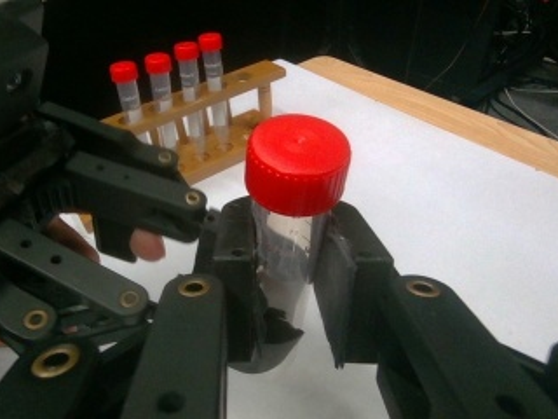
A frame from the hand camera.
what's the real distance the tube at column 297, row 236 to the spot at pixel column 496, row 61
Roughly 1841 millimetres

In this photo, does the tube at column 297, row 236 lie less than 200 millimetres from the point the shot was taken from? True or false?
True

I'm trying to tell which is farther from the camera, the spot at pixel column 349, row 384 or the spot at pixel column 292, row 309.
The spot at pixel column 349, row 384

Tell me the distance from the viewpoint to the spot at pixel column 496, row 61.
Roughly 1590 millimetres

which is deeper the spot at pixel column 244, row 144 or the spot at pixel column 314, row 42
The spot at pixel column 314, row 42

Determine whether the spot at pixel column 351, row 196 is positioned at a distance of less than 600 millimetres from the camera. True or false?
True

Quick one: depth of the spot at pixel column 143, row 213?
Roughly 139 millimetres

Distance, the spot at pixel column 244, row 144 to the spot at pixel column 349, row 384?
Roughly 267 millimetres

